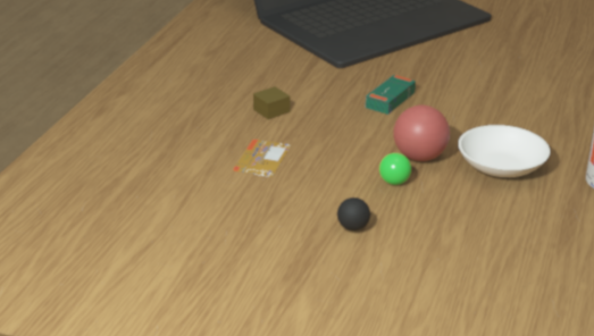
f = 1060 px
Input: Let me know the depth of the ball @ (353,213). Measure in m.
Output: 1.24 metres
Input: What's the range from the camera to the block @ (272,102) in m?
Output: 1.49 metres
Input: Give me the range from the camera to the surface at (480,165). Measure in m.
Output: 1.35 metres
